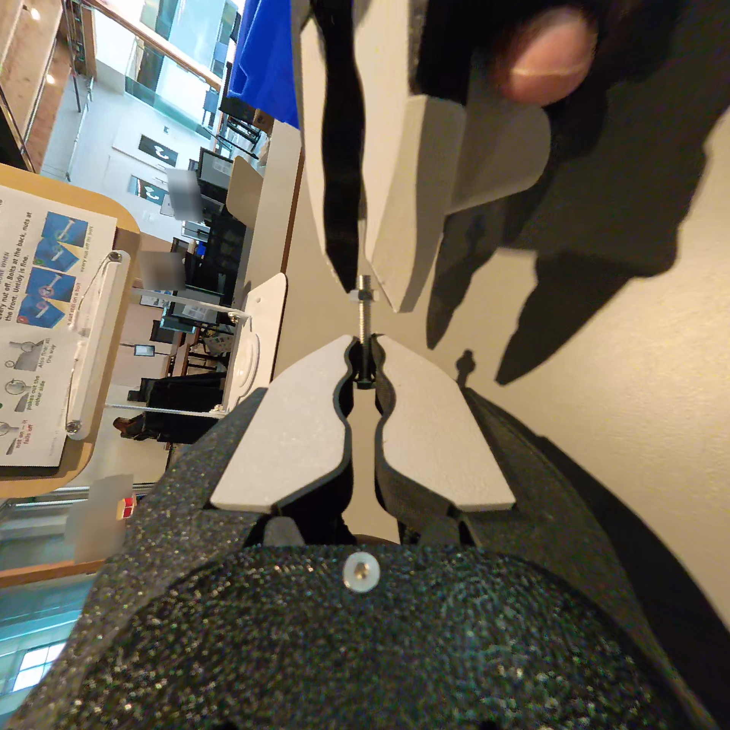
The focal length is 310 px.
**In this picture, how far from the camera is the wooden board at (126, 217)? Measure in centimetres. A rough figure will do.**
Looks like 37 cm.

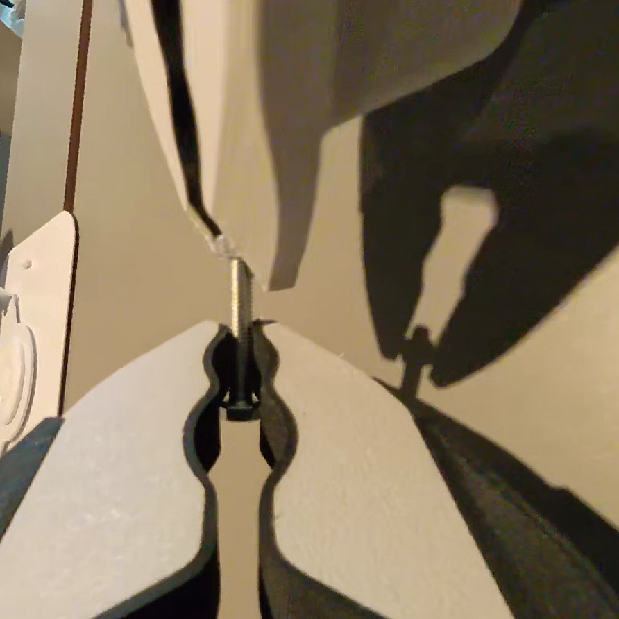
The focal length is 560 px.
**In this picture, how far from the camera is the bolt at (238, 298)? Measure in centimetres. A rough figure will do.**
Looks like 12 cm.

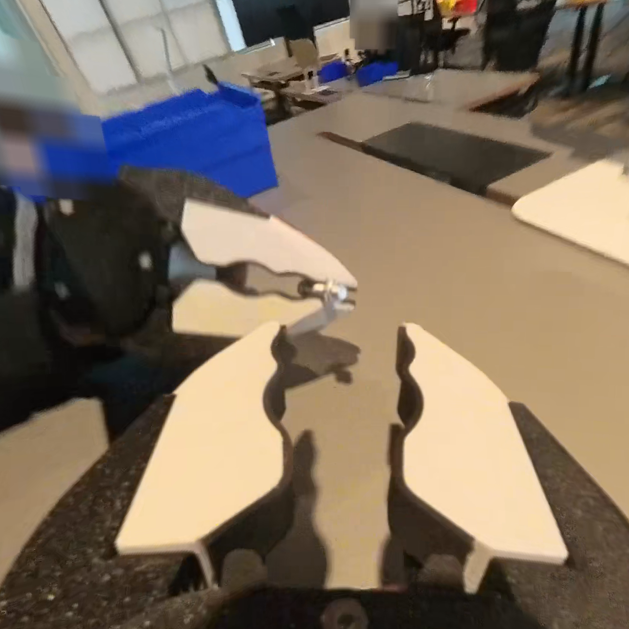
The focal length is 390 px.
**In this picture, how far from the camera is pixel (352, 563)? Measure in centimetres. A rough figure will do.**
Looks like 16 cm.

